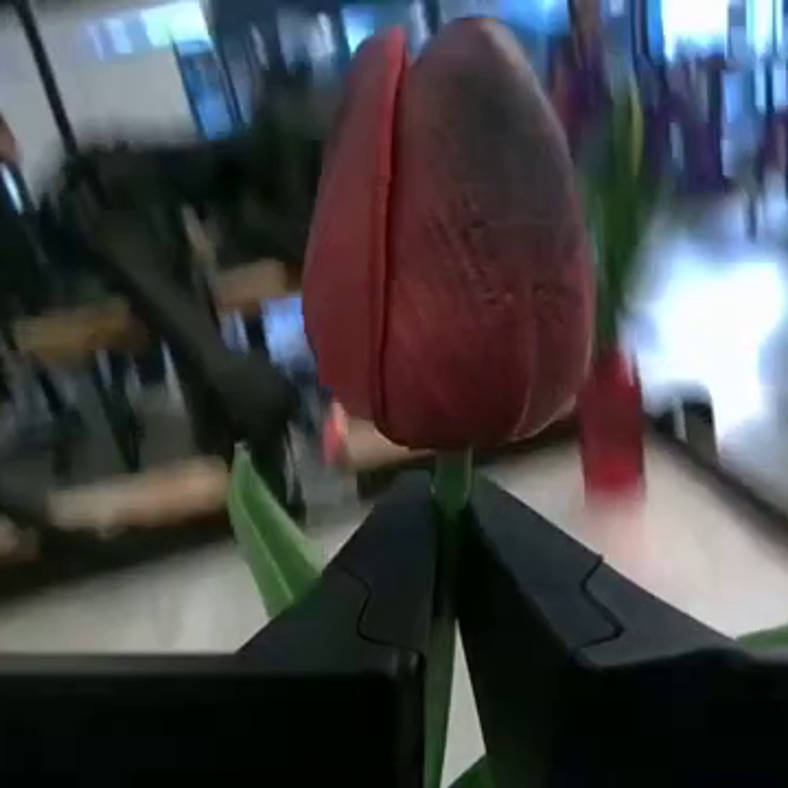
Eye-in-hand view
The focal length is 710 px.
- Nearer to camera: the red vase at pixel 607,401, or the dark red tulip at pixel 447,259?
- The dark red tulip sits closer.
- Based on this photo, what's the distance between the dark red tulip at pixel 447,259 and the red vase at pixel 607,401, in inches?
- They're about 19.8in apart.
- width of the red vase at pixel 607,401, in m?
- Probably around 0.052m.
